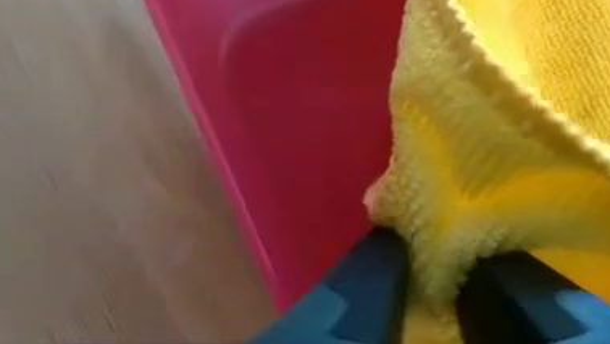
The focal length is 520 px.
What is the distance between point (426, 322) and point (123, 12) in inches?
4.61

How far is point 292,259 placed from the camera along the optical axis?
0.516ft

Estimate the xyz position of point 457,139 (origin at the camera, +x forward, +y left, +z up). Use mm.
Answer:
(91, -27, 6)

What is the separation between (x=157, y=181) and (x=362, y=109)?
6.2cm

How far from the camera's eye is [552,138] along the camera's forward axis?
85mm

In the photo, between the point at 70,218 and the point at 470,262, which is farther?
the point at 70,218

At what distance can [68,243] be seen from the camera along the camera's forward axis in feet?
0.494

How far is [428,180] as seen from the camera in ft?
0.300

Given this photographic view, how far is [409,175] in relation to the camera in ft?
0.303

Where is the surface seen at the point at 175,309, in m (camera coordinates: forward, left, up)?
(0.154, 0.035, -0.038)

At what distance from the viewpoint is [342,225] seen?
15.9 cm

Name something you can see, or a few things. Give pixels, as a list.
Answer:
- yellow towel [584,97]

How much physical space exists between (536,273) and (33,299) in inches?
5.12

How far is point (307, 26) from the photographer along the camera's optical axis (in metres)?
0.158

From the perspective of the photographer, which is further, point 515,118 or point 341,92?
point 341,92

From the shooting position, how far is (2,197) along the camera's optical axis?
0.148 m

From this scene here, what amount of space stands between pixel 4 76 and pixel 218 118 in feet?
0.182

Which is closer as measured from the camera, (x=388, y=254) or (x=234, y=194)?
(x=388, y=254)
